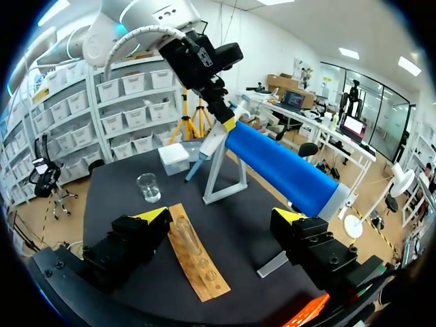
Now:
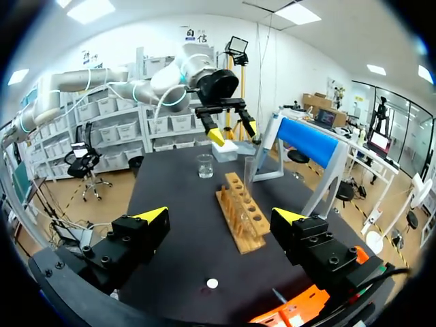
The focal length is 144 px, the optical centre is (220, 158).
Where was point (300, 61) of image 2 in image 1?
[266, 42]
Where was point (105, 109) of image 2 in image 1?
[59, 115]
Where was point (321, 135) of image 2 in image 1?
[304, 167]
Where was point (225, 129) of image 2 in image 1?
[183, 118]
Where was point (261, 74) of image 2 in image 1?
hidden
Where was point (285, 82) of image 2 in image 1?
[248, 63]
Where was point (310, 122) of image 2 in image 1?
[277, 105]
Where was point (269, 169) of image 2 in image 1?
[229, 179]
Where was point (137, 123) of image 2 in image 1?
[91, 125]
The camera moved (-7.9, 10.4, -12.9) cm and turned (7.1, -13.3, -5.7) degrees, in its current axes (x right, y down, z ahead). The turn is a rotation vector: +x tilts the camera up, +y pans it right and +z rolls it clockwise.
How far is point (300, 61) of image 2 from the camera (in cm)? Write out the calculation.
Match in image 1: (266, 42)
Lens distortion: too large to triangulate
Depth by eye ≈ 240.1 cm
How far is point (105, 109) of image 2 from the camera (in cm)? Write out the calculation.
Match in image 1: (59, 115)
Lens distortion: too large to triangulate
Depth by eye ≈ 143.2 cm
